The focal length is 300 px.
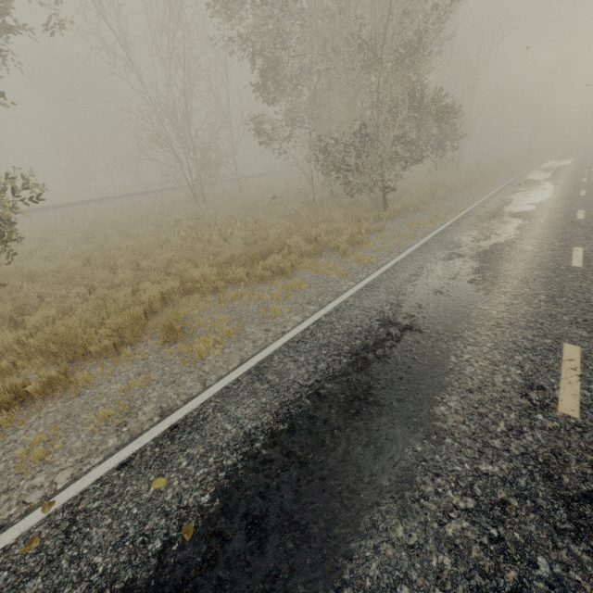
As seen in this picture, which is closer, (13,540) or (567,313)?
(13,540)

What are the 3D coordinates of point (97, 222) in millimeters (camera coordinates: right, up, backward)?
(-11217, 4157, -16734)

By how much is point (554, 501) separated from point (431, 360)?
6.12ft

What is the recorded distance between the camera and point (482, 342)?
4.35 metres

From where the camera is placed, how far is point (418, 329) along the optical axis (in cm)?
483

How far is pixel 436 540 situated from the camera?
2.24m

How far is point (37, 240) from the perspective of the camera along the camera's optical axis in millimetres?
14680

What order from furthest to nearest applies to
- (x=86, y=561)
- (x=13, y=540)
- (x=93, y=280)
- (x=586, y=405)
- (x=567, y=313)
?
1. (x=93, y=280)
2. (x=567, y=313)
3. (x=586, y=405)
4. (x=13, y=540)
5. (x=86, y=561)

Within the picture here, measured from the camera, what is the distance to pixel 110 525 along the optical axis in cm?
259

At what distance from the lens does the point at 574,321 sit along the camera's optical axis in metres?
4.61

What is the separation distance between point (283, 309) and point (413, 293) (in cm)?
270

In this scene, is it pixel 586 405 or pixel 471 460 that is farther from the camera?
pixel 586 405

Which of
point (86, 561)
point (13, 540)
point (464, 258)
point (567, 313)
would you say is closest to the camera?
point (86, 561)

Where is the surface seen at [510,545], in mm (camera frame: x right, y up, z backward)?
(1571, -1822, -2172)

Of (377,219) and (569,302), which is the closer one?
(569,302)

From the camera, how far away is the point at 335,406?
11.6 ft

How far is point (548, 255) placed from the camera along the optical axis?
7.13m

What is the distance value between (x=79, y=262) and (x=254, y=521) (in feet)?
33.9

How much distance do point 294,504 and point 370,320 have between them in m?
3.31

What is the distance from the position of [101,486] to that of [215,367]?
2.05 m

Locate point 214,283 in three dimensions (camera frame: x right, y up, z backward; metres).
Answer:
(-2.06, 0.31, -7.46)

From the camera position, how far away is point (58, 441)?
3.71m
